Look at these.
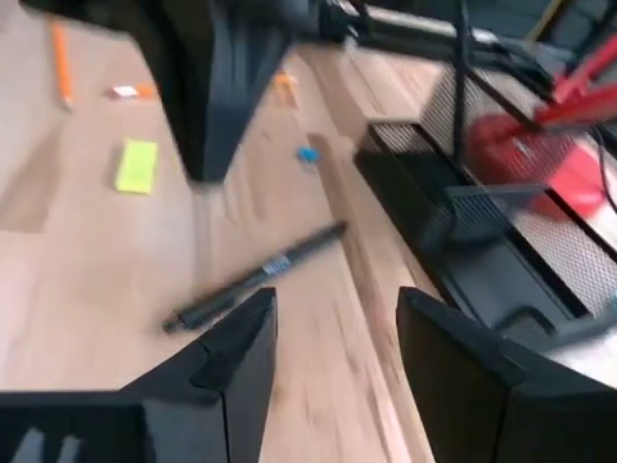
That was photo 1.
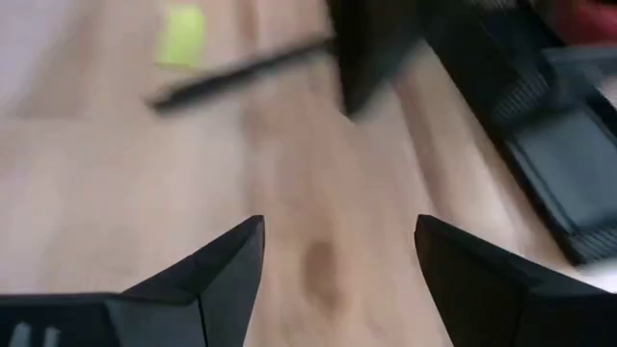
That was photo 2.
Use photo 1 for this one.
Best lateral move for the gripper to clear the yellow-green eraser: right.
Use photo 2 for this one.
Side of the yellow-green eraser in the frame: left.
